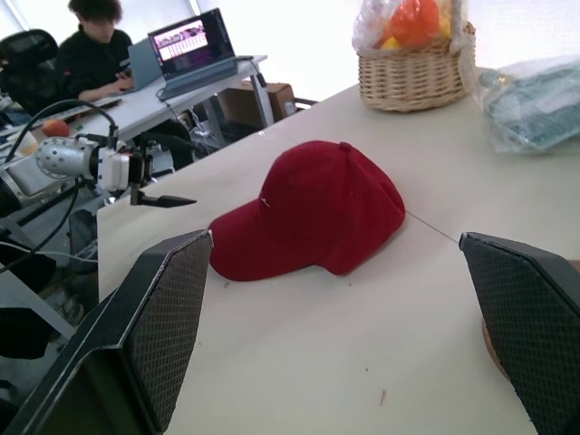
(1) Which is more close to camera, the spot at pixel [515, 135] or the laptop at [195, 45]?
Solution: The spot at pixel [515, 135]
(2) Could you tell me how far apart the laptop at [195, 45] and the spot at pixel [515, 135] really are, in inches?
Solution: 56.7 inches
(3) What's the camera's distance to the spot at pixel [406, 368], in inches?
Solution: 11.7 inches
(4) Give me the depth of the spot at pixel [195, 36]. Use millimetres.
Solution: 1524 millimetres
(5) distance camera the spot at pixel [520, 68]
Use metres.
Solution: 0.525 metres
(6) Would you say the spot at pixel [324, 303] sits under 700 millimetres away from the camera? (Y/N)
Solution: Y
